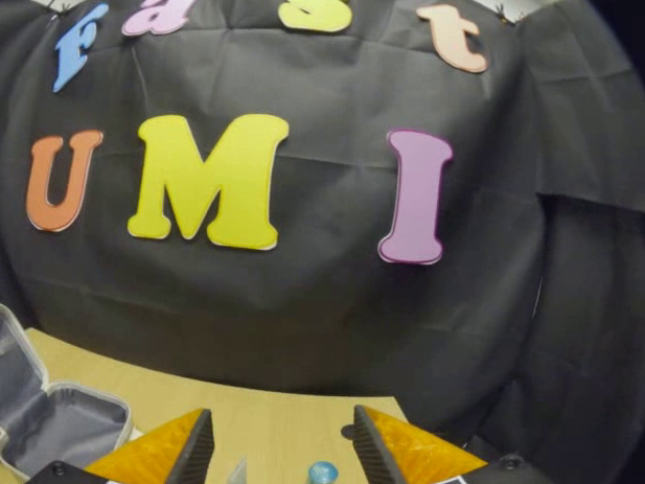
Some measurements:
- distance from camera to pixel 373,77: 77.4 cm
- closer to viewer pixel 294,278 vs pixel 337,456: pixel 337,456
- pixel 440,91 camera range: 78.6 cm
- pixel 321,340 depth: 77.6 cm
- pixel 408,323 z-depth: 79.2 cm
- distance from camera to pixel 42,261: 74.7 cm
